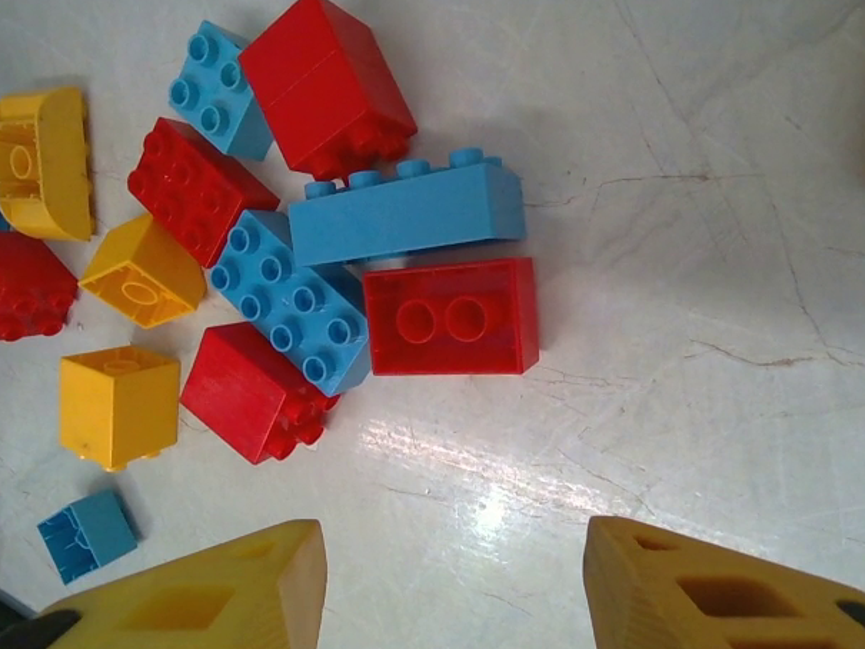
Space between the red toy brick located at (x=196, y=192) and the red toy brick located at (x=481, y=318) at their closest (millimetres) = 54
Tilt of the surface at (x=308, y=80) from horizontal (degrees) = 1
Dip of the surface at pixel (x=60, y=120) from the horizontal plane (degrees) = 88
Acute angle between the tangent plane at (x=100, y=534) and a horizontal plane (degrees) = 90
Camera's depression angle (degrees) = 64
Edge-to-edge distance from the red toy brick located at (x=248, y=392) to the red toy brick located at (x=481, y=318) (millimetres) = 27
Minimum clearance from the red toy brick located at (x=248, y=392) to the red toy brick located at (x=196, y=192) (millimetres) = 23
